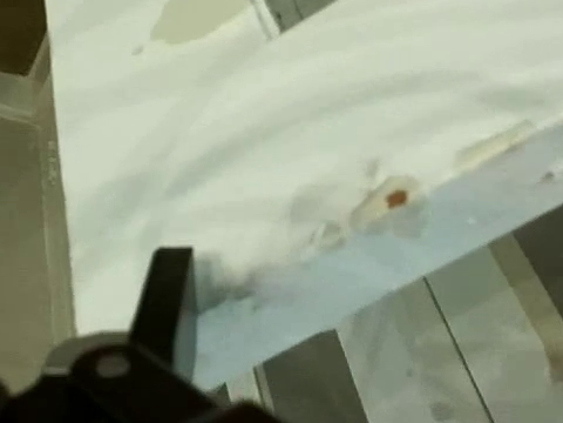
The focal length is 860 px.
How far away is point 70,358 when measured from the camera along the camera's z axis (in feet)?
0.388

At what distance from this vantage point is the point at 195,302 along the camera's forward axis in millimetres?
152

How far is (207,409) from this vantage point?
0.101 meters

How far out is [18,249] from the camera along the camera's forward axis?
105.3 centimetres

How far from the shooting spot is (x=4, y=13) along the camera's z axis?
1.170 metres
